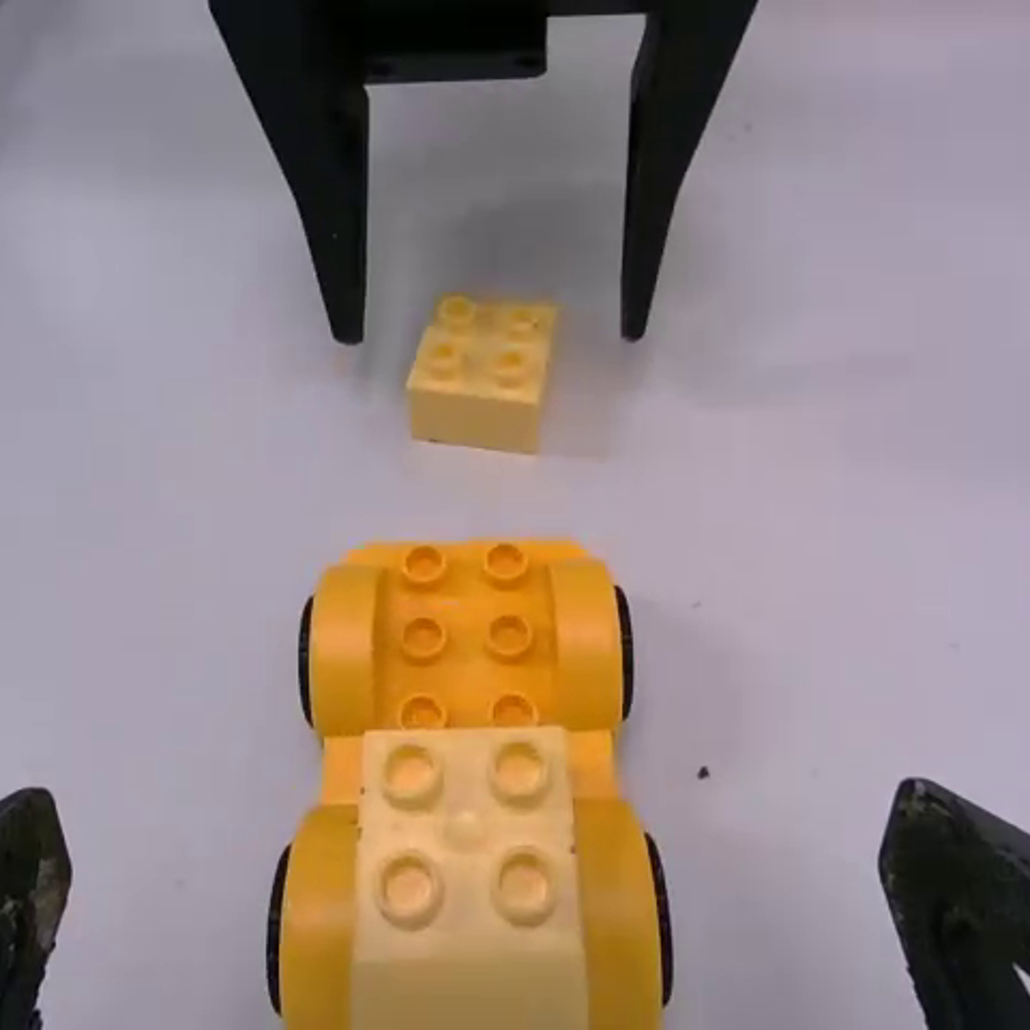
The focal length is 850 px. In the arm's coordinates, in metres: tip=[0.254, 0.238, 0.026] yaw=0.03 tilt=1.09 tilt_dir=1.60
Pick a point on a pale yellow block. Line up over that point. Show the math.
Pale yellow block: pixel (468, 859)
Going straight down, the gripper lands at: (479, 888)
Offset right in the picture ≈ -0.002 m
Offset up in the picture ≈ 0.003 m
Picture right, in the arm's axes = (cos(yaw), sin(yaw)) = (cos(0.03), sin(0.03)) = (1.000, 0.030)
Picture up, in the arm's axes = (-sin(yaw), cos(yaw)) = (-0.030, 1.000)
Move = offset right * picture right + offset up * picture up = -0.002 * (1.000, 0.030) + 0.003 * (-0.030, 1.000) = (-0.002, 0.003) m
Target = tip + move = (0.254, 0.238) + (-0.002, 0.003) = (0.252, 0.241) m
Length of the move = sqrt((-0.002)^2 + 0.003^2) = 0.004 m
Lined up to begin with (within 0.02 m)? 0.004 < 0.02, so yes
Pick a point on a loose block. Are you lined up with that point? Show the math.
Loose block: pixel (483, 376)
Going straight down, the gripper lands at: (479, 888)
Offset right in the picture ≈ 0.002 m
Offset up in the picture ≈ 0.117 m
Picture right, in the arm's axes = (cos(yaw), sin(yaw)) = (cos(0.03), sin(0.03)) = (1.000, 0.030)
Picture up, in the arm's axes = (-sin(yaw), cos(yaw)) = (-0.030, 1.000)
Move = offset right * picture right + offset up * picture up = 0.002 * (1.000, 0.030) + 0.117 * (-0.030, 1.000) = (-0.002, 0.117) m
Target = tip + move = (0.254, 0.238) + (-0.002, 0.117) = (0.252, 0.355) m
Length of the move = sqrt((-0.002)^2 + 0.117^2) = 0.117 m
Lined up (within 0.02 m)? 0.117 >= 0.02, so no
